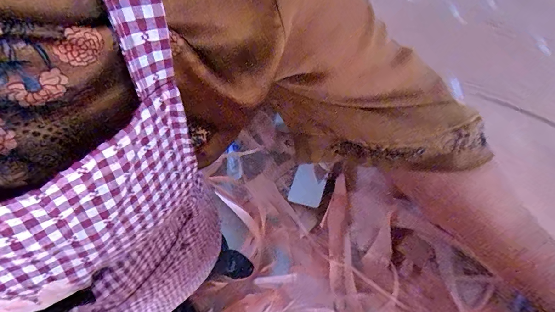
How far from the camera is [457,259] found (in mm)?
1021

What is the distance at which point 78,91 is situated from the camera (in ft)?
0.492

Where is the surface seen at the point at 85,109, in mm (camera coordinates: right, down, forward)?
(-102, -25, 162)

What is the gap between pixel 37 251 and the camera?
0.162 metres

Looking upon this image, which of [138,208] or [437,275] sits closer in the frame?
[138,208]

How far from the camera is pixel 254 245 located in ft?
3.906

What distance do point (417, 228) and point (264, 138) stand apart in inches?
29.21

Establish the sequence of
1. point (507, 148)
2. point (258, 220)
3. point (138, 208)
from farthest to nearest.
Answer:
point (258, 220) > point (507, 148) > point (138, 208)

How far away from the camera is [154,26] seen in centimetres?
15.9

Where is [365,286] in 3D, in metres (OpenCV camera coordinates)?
(0.313, 0.468, 1.094)

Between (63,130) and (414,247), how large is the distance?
3.907 ft

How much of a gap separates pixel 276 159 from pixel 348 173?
33.0 centimetres

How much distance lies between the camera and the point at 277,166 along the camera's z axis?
1.382m

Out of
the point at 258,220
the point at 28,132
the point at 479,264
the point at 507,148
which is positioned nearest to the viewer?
the point at 28,132

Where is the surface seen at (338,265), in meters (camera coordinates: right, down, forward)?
(0.230, 0.413, 1.146)

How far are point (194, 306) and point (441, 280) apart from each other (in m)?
0.857

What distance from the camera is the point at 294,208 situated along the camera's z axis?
4.175 ft

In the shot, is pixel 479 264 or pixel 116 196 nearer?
pixel 116 196

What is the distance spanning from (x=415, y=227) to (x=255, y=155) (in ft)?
2.351

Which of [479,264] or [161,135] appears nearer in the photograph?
[161,135]

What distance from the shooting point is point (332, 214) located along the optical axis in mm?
1230

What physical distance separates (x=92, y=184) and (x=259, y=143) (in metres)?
1.267

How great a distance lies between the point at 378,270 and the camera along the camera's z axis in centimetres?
113.9
